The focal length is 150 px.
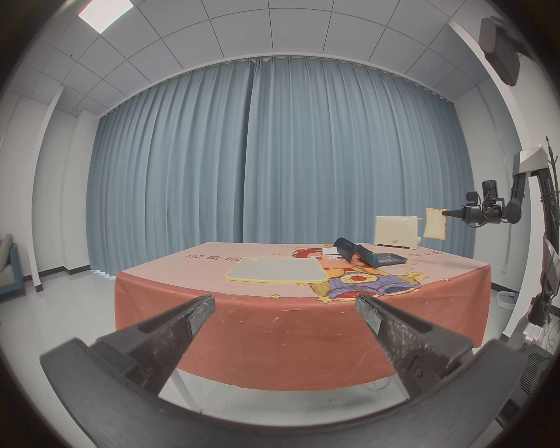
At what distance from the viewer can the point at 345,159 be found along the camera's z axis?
125.3 cm

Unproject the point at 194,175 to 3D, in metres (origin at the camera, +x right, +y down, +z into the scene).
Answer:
(-0.840, -0.474, 1.325)

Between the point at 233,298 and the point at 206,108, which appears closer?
the point at 233,298

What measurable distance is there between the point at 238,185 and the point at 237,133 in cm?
50.9

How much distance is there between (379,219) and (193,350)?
2.922ft

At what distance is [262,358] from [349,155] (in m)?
1.512

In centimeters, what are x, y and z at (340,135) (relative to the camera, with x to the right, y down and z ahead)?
(57.3, -83.3, 124.5)

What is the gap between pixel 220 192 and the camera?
129.6cm

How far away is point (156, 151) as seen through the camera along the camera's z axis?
132.4 centimetres

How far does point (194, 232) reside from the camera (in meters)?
1.341

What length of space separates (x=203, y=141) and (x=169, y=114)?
2.563 ft

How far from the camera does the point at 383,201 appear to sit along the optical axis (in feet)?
4.096

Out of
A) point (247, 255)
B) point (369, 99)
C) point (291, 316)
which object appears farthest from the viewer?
point (369, 99)

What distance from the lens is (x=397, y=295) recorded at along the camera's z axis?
0.738 ft

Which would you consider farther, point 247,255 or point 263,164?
point 263,164

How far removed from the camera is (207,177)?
1311mm

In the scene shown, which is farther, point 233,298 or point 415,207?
point 415,207

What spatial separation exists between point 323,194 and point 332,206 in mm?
128

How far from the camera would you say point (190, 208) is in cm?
135.2

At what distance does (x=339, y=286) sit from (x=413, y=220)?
60.4 centimetres

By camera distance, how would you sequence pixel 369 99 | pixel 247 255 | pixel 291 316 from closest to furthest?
pixel 291 316
pixel 247 255
pixel 369 99

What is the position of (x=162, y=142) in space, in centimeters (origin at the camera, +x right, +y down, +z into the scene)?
(-134.7, -92.8, 131.7)

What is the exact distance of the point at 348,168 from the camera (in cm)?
125.6
